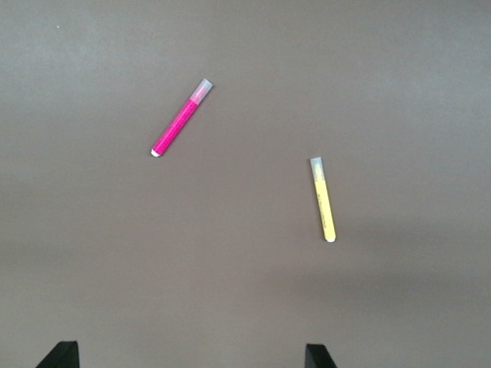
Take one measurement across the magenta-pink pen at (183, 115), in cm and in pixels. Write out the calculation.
Physical size ≈ 13.3 cm
Edge pixels: (154, 155), (209, 81)
Size in pixels = √((209 − 154)² + (155 − 81)²) = 92 px
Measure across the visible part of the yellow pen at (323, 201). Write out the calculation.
Physical size ≈ 13.0 cm
Edge pixels: (315, 158), (331, 241)
Size in pixels = √((331 − 315)² + (241 − 158)²) = 85 px
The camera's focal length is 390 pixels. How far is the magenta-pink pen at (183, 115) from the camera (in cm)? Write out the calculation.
Depth = focal length × physical size / size in pixels = 390 × 13.3 / 92 = 56.4 cm
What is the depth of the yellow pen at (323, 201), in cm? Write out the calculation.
Depth = focal length × physical size / size in pixels = 390 × 13.0 / 85 = 59.6 cm
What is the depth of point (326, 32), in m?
0.531
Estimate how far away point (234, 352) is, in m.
0.658
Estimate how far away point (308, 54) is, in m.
0.539
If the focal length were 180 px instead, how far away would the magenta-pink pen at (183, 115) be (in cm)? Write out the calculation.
Depth = focal length × physical size / size in pixels = 180 × 13.3 / 92 = 26.0 cm
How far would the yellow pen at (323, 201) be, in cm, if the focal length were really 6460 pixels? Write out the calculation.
Depth = focal length × physical size / size in pixels = 6460 × 13.0 / 85 = 988.0 cm
